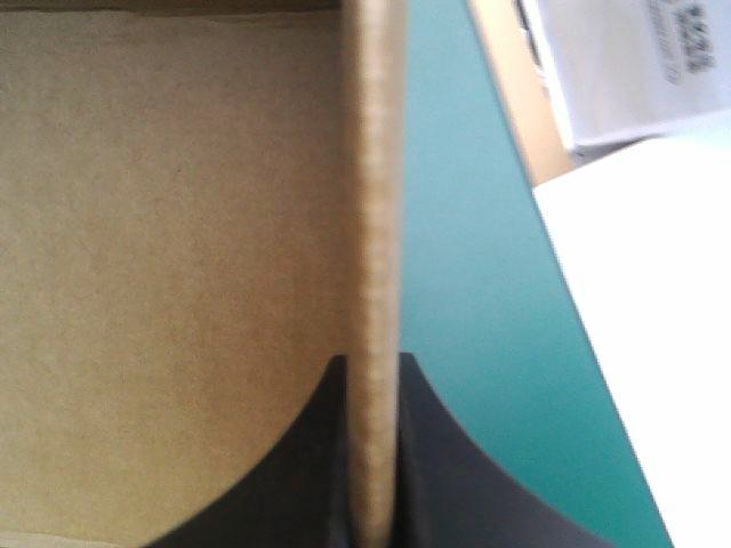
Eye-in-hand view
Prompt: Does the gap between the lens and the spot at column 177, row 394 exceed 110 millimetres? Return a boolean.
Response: true

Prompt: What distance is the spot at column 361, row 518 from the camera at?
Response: 84 millimetres

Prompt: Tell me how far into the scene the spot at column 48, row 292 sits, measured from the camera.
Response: 161 millimetres

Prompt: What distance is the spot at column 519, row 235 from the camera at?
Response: 252 millimetres

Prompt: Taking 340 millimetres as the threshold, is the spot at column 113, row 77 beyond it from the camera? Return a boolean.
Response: false

